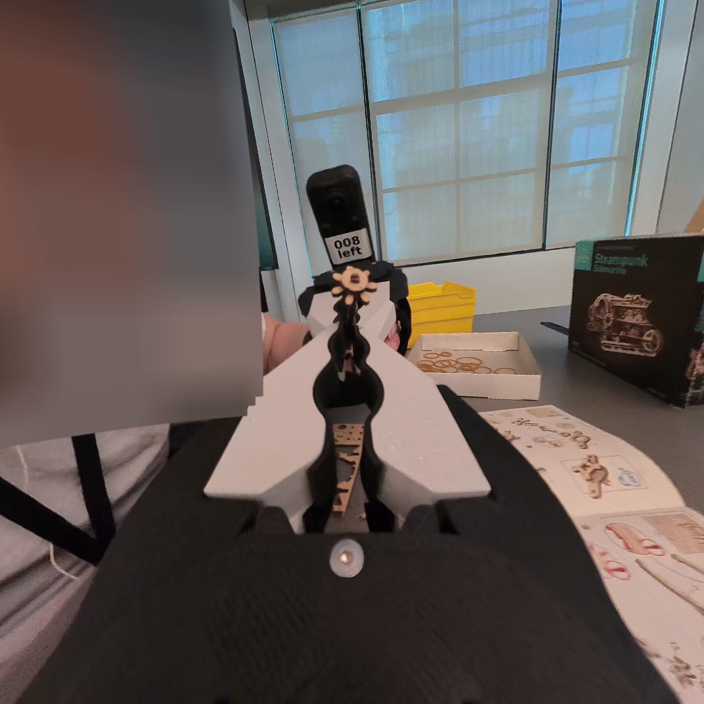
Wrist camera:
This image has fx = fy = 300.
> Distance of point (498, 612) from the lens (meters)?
0.044 m.
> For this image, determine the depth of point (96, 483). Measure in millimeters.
267 mm.
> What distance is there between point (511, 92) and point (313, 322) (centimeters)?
341.3 cm.
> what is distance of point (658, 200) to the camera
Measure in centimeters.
258.6 cm.
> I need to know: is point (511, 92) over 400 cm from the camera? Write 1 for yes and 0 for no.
0
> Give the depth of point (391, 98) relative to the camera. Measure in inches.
100.2 in.
